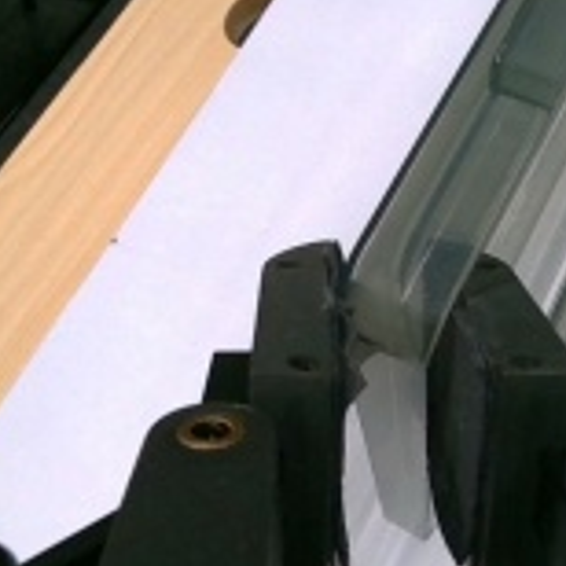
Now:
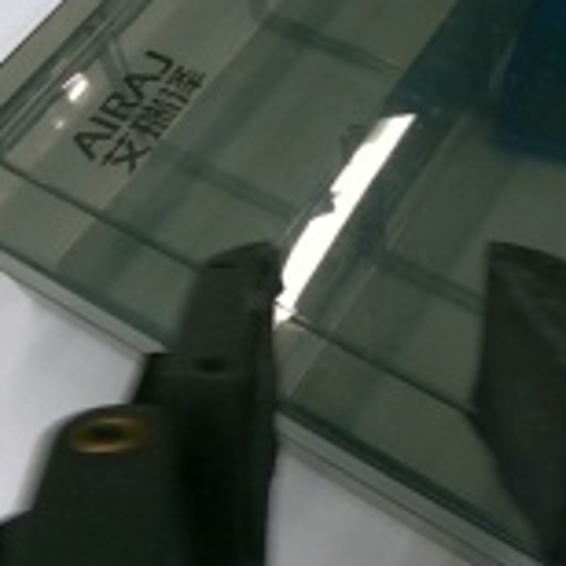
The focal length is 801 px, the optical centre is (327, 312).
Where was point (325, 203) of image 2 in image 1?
out of view
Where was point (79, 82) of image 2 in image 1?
hidden
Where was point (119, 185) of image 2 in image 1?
hidden
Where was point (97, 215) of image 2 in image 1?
hidden
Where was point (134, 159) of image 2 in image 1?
hidden
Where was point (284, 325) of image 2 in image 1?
out of view
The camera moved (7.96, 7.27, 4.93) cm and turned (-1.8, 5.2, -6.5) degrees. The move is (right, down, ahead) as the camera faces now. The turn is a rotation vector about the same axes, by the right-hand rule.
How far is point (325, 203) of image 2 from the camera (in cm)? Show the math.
In image 1: out of view, so can't triangulate
Depth by eye ≈ 18.4 cm
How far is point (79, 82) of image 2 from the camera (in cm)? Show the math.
In image 1: hidden, so can't triangulate
Depth by eye ≈ 16.5 cm
